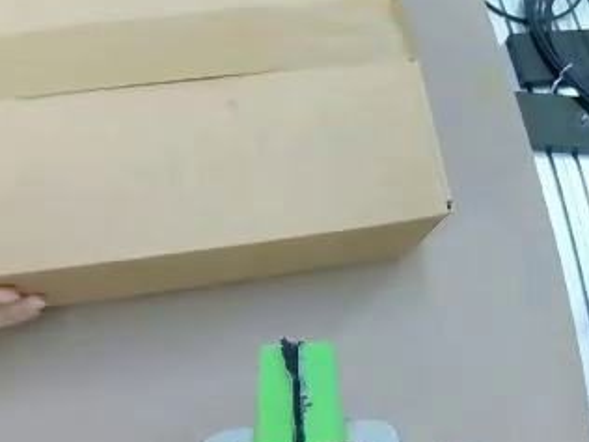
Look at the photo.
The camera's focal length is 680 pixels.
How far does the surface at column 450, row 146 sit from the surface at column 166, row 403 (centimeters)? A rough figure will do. About 27 cm.
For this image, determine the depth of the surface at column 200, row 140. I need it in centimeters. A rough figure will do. About 37 cm.
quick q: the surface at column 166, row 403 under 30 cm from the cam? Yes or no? No.
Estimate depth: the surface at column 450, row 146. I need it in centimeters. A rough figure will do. About 49 cm.
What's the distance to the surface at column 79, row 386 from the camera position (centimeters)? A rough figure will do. About 43 cm.
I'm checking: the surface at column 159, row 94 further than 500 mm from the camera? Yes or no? No.
